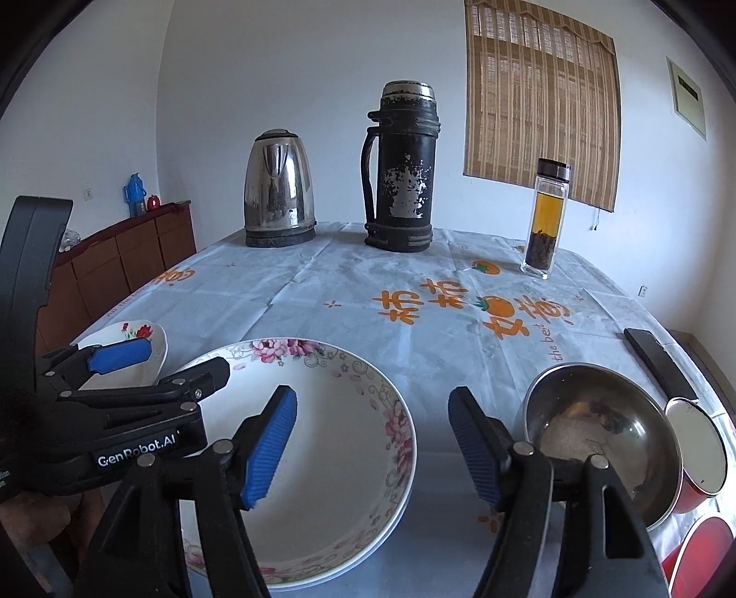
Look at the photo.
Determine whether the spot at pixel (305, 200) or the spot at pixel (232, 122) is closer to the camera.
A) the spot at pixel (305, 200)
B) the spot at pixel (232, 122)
A)
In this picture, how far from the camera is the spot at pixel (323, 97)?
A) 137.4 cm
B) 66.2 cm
A)
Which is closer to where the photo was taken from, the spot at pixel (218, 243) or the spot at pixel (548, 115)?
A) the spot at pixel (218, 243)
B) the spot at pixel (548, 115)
A)
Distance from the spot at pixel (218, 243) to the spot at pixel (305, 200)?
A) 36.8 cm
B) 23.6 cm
B)
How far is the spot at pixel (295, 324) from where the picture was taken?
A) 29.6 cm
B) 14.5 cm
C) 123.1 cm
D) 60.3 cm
A)
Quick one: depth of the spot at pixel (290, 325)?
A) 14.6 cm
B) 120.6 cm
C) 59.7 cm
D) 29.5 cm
D)
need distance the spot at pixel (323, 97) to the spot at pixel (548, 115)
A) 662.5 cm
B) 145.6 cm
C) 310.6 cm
B)
